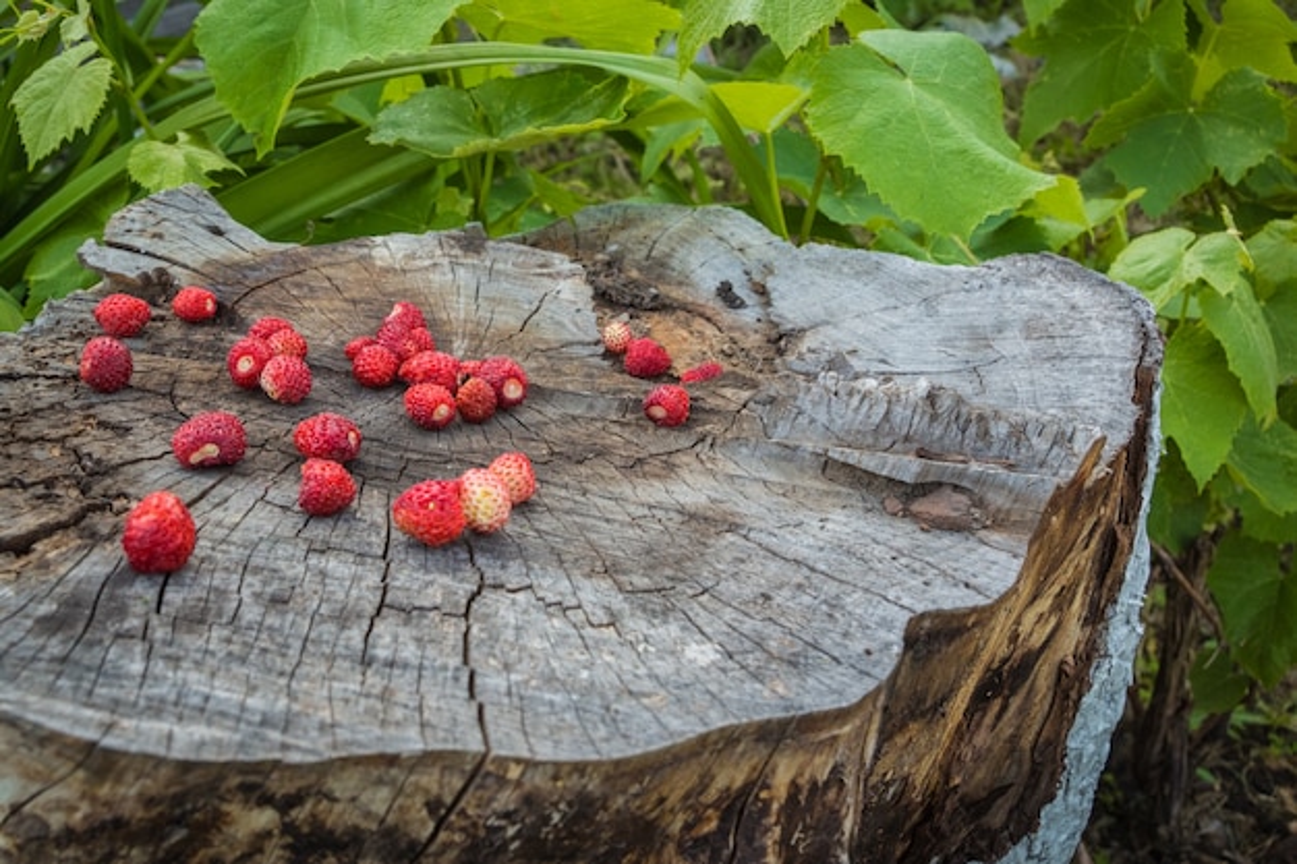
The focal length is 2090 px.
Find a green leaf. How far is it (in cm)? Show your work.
Location: (502, 112)
Opposite edges: (369, 137), (626, 94)
Apparent span = sqrt((626 - 369)^2 + (137 - 94)^2) = 261 px
Actual span ≈ 7.9 cm
Distance = focal length * actual span / apparent span = 2090 * 7.9 / 261 = 63.3 cm
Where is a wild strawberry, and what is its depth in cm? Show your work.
Location: (158, 533)
Opposite edges: (150, 572), (168, 492)
Apparent span = sqrt((168 - 150)^2 + (572 - 492)^2) = 82 px
Actual span ≈ 1.7 cm
Distance = focal length * actual span / apparent span = 2090 * 1.7 / 82 = 43.3 cm
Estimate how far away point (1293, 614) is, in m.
0.669
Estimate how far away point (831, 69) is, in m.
0.581
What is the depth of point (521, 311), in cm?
57.9
